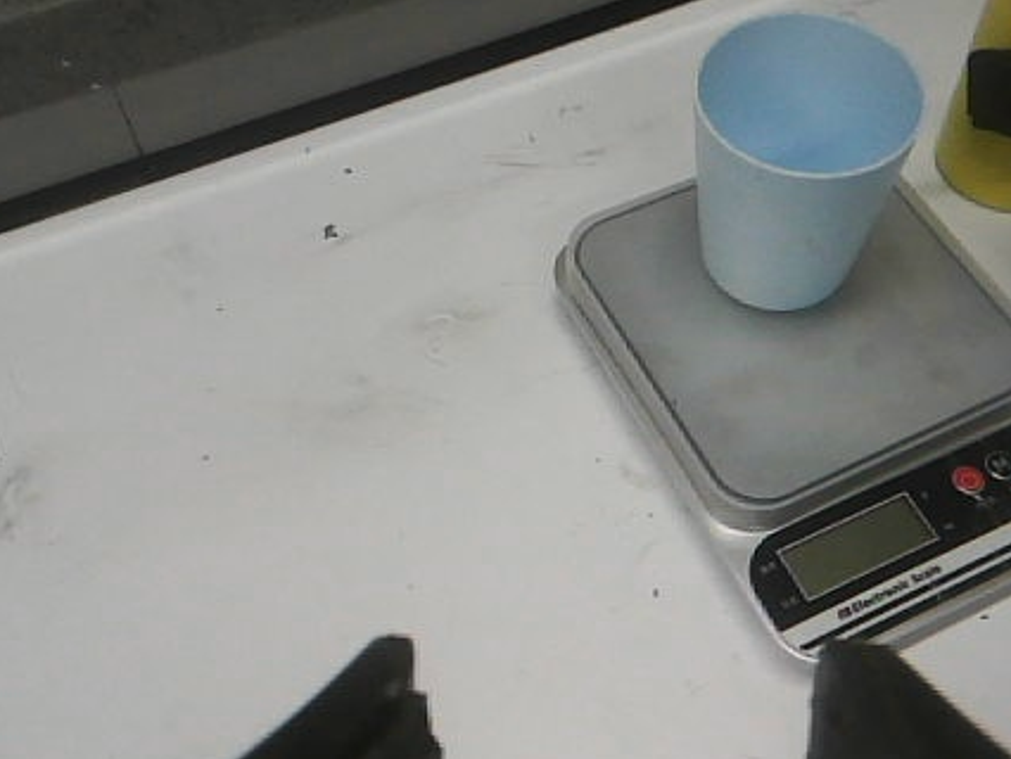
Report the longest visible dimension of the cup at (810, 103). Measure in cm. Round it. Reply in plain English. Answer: A ruler laid along the cup at (810, 103) would read about 10 cm.
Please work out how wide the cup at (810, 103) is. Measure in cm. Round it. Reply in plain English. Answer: Width-wise, the cup at (810, 103) comes in at 7 cm.
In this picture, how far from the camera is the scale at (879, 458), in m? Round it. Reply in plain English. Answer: The z-distance from the camera to the scale at (879, 458) is 0.41 m.
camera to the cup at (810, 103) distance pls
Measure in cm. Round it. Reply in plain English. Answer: From the lens, the cup at (810, 103) is about 41 cm away.
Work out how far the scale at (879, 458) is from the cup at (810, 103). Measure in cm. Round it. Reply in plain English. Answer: The scale at (879, 458) and the cup at (810, 103) are 13 cm apart.
